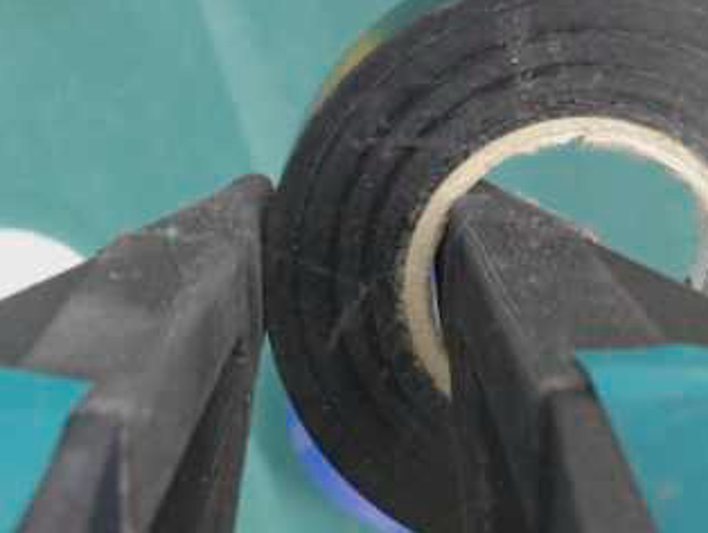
Guess how far the surface at 368,245 is from the lens. -> roughly 5.9 inches
What's the z-distance of the surface at 149,233 from the camera? -> roughly 5.5 inches
Q: distance between the surface at 528,294 and the surface at 463,274? -> roughly 0.7 inches
